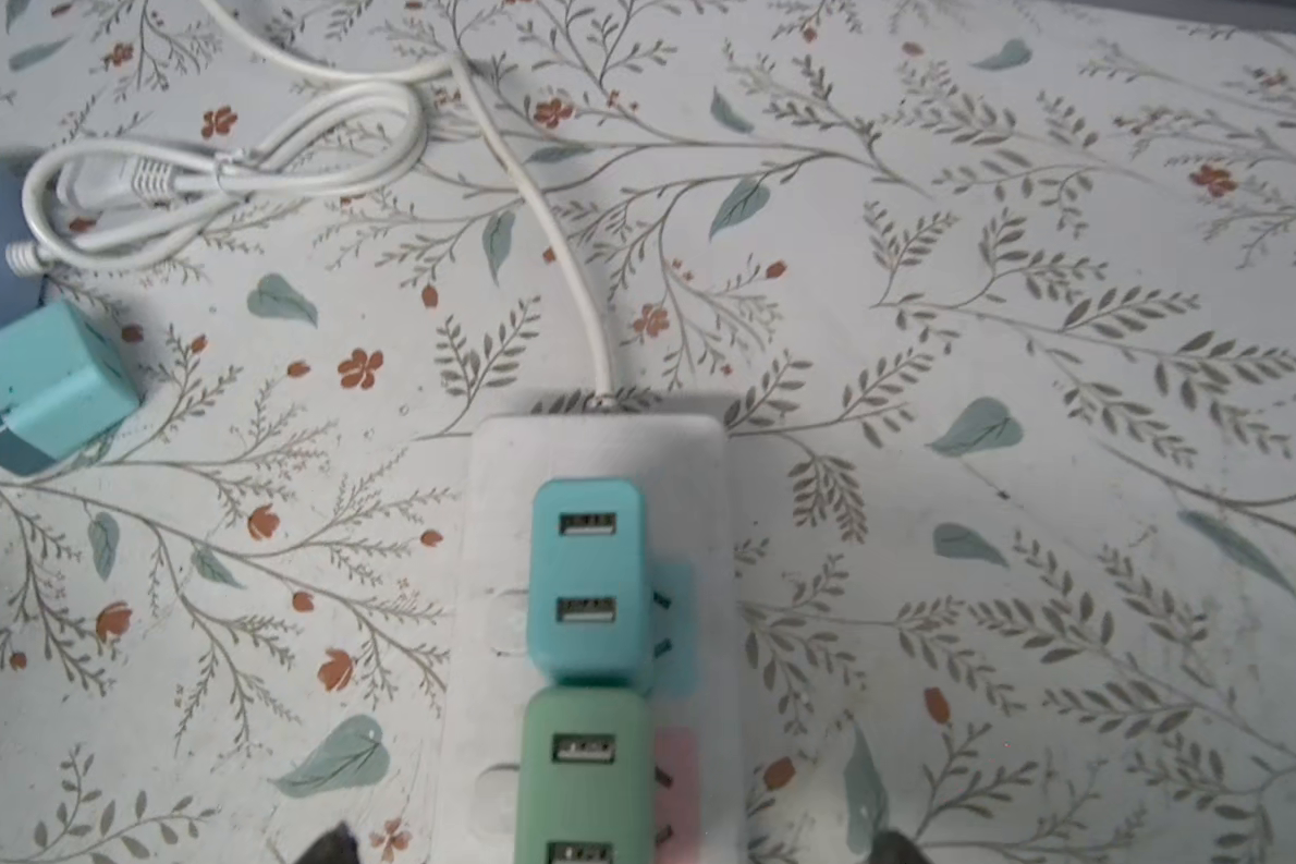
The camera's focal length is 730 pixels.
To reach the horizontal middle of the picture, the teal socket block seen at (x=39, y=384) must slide right.
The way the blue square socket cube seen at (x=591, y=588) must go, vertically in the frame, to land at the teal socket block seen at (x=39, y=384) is up.
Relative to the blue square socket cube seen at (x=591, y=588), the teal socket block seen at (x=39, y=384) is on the left in the image.
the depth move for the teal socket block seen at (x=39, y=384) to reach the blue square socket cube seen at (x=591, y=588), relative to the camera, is closer
